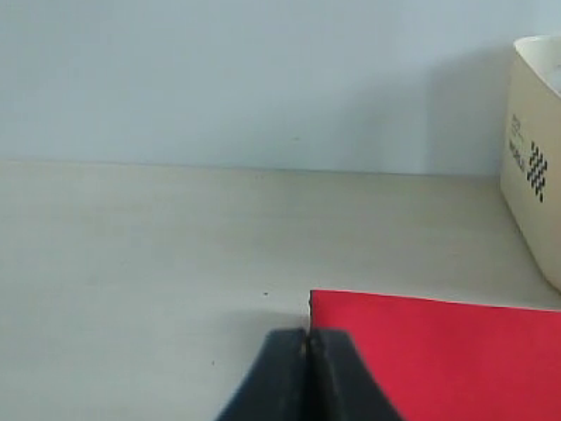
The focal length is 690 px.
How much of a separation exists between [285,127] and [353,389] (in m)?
0.596

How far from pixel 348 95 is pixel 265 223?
15.7 cm

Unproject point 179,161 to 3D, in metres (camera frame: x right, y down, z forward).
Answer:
(-0.101, -0.050, 0.701)

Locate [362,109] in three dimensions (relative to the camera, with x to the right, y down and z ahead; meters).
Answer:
(0.080, -0.098, 0.666)

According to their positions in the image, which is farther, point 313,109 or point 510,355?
point 313,109

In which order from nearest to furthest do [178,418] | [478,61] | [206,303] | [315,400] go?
[315,400] → [178,418] → [206,303] → [478,61]

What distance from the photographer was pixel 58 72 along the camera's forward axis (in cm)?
67.2

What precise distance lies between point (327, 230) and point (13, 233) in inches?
10.16

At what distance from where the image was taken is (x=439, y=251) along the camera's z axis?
22.13 inches

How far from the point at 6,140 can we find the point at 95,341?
32.9 cm

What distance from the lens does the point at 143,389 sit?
419mm

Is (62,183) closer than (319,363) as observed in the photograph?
No

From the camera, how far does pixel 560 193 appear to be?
0.496 metres

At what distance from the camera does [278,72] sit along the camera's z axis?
657mm

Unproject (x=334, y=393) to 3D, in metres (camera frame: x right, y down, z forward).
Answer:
(0.007, 0.024, 0.092)

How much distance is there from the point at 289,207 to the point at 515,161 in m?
0.204

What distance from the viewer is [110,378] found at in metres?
0.428

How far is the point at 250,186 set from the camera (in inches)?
26.21

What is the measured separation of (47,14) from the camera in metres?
0.649

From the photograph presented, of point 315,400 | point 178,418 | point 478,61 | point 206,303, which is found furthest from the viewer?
point 478,61

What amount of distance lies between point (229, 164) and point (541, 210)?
0.309 m

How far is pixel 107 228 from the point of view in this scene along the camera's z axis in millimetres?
589

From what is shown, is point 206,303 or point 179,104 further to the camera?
point 179,104
